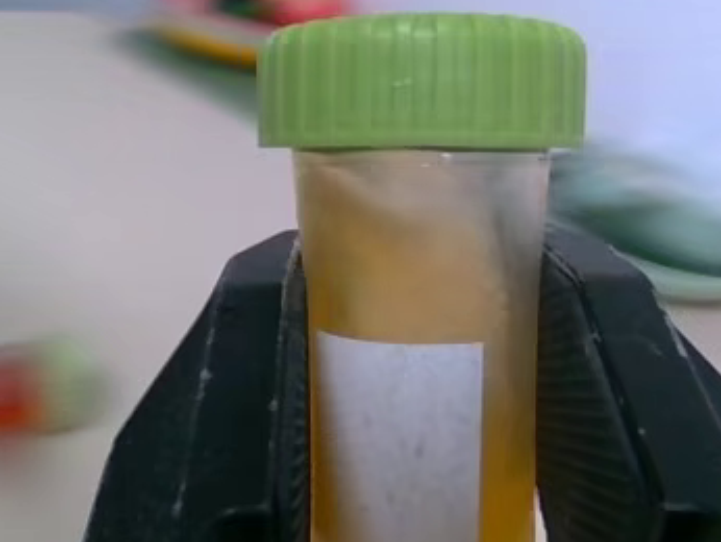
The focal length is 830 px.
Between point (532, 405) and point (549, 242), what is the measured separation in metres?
0.017

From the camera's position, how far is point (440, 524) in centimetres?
8.2

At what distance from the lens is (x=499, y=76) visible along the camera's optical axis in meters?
0.074

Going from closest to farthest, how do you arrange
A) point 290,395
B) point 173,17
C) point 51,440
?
point 290,395 < point 51,440 < point 173,17

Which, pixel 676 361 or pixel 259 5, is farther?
pixel 259 5

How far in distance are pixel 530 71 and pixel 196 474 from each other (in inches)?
1.81

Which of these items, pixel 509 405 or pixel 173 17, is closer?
pixel 509 405

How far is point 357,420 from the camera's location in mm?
81

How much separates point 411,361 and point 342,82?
2.7 cm

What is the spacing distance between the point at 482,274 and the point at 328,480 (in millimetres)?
26

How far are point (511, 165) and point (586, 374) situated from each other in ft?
0.066

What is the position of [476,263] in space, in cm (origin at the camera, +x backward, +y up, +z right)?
(-7.8, 0.1, 1.1)

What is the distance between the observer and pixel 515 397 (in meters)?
0.084

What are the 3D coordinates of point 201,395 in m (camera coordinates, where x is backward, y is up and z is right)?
(-0.068, -0.010, -0.013)

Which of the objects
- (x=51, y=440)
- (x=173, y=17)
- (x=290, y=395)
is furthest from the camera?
(x=173, y=17)

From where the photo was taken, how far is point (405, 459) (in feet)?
0.265

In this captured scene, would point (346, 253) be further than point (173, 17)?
No

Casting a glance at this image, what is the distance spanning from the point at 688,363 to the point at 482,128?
0.027 m

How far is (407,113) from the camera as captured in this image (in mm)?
74

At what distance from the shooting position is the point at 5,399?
269 millimetres

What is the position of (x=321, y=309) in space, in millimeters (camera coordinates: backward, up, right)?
(-83, -4, -4)

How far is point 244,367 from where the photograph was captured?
0.232 ft

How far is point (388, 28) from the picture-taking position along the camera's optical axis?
0.242ft
